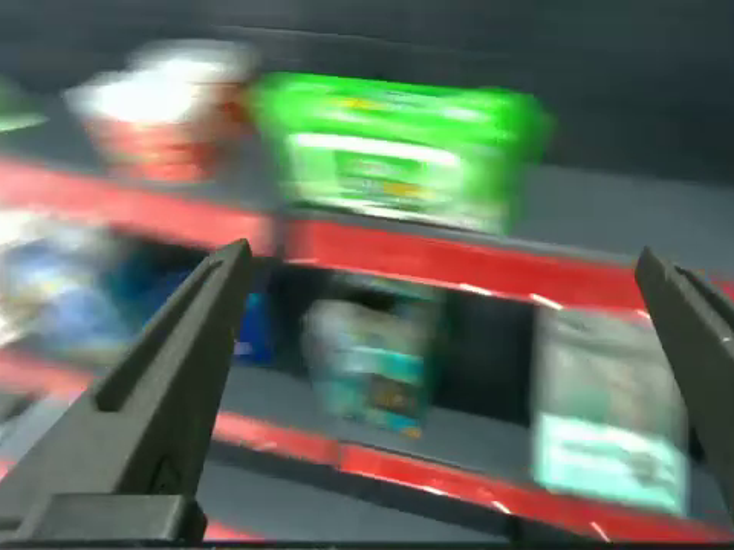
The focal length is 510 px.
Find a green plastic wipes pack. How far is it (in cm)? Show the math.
Position in the image: (405, 152)
Endpoints: (391, 218), (401, 84)
Size in the image = sqrt((401 - 391)^2 + (218 - 84)^2) = 134 px
Physical size: about 10.4 cm
Distance from the camera = focal length * physical size / size in the image = 510 * 10.4 / 134 = 39.6 cm
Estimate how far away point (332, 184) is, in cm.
40.1
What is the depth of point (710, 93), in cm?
55.3
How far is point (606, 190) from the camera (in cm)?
46.8
